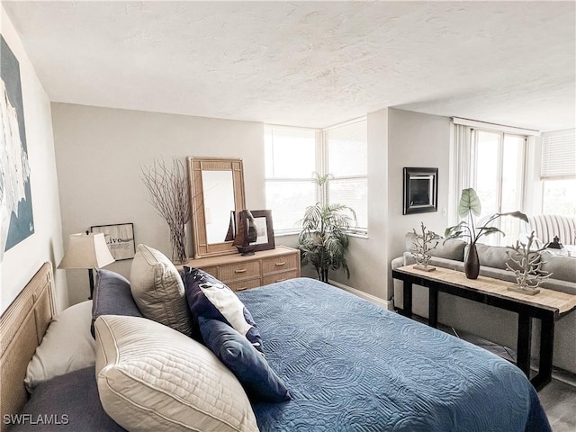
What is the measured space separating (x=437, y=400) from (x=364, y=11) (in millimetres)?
1848

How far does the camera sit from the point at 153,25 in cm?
166

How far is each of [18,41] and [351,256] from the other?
12.8 feet

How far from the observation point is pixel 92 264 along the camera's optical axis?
7.41ft

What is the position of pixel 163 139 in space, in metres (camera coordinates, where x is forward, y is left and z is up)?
(3.50, 1.43, 0.88)

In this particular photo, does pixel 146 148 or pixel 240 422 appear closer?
pixel 240 422

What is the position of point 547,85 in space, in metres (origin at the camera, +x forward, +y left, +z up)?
(2.96, -2.52, 1.27)

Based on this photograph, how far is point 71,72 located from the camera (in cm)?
225

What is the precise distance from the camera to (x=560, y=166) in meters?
5.59

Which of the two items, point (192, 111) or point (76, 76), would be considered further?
point (192, 111)

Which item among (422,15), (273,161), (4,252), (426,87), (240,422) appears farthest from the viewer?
(273,161)

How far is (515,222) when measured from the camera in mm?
5402

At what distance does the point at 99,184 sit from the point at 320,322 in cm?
271

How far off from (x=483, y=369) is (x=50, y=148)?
3.57 m

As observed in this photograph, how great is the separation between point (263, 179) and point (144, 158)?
4.91 ft

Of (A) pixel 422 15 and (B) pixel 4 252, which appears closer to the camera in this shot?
(B) pixel 4 252

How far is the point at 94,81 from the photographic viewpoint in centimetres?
245

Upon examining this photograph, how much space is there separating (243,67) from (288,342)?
1929mm

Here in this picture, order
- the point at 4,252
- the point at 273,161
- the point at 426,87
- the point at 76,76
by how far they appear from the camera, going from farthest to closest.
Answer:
the point at 273,161 > the point at 426,87 > the point at 76,76 > the point at 4,252

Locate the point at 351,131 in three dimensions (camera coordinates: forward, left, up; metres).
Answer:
(4.29, -0.89, 1.18)

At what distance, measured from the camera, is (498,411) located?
1.30 m

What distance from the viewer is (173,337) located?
3.64 ft

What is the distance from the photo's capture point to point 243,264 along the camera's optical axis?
11.6 ft
